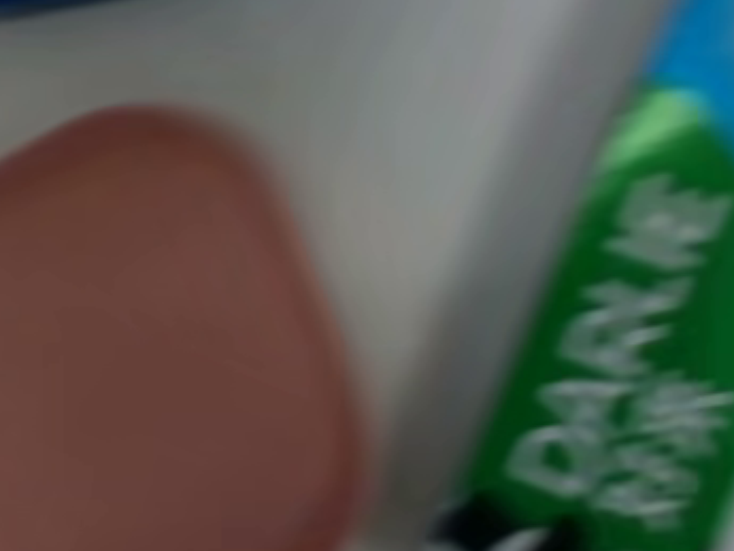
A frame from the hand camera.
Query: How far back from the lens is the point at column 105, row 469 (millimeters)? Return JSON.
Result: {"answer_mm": 337}
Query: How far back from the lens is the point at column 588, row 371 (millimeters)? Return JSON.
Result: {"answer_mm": 272}
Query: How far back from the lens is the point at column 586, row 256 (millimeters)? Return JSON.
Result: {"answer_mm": 272}
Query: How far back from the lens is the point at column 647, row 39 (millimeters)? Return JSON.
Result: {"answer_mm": 308}
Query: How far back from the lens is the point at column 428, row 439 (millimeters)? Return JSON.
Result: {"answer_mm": 321}
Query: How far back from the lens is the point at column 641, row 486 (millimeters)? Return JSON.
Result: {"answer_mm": 270}
